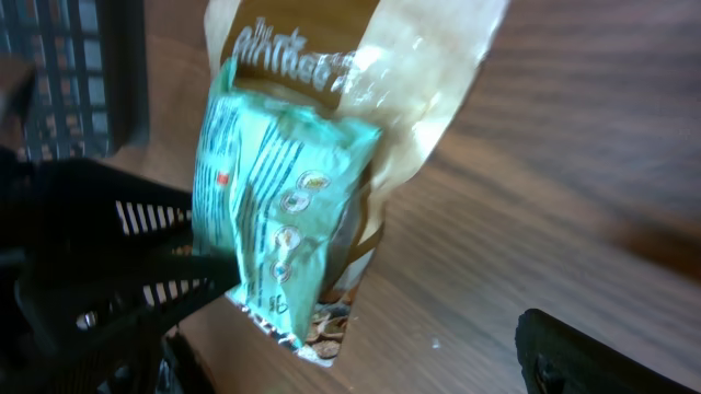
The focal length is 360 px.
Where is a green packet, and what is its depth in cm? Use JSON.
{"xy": [283, 159], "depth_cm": 13.3}
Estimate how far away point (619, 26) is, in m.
0.100
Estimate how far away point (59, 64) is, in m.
0.342
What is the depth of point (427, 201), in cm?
15.6
